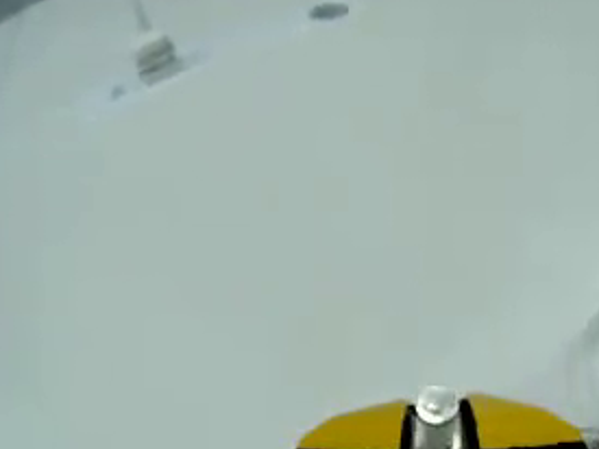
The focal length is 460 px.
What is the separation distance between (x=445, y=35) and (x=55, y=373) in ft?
1.21

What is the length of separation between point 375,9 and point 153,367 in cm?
36.4

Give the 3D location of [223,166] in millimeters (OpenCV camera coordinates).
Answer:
(-48, -35, 283)

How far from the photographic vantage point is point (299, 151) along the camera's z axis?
0.28 metres

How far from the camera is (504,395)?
0.525 ft

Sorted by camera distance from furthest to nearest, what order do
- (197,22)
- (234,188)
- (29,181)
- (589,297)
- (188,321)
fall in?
(197,22) → (29,181) → (234,188) → (188,321) → (589,297)

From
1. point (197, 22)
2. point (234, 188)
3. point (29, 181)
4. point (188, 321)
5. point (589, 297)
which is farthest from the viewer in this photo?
point (197, 22)

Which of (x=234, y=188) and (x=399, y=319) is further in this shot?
(x=234, y=188)

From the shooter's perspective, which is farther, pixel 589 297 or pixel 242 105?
pixel 242 105

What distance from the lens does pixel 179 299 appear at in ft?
0.73

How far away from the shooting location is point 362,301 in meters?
0.20

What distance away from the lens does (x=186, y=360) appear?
0.659 feet

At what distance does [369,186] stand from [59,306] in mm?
189

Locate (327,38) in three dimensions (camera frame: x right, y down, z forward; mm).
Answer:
(19, -159, 375)

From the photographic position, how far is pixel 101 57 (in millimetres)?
447

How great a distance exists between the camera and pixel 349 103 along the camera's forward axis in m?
0.30

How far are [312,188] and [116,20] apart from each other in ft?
1.43

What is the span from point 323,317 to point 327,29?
285 mm

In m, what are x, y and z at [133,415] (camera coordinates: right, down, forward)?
(-0.079, 0.084, 0.187)

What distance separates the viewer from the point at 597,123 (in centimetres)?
24.9

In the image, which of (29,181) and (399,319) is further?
(29,181)

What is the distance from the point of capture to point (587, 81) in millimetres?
281

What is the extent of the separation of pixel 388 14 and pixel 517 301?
1.024 ft
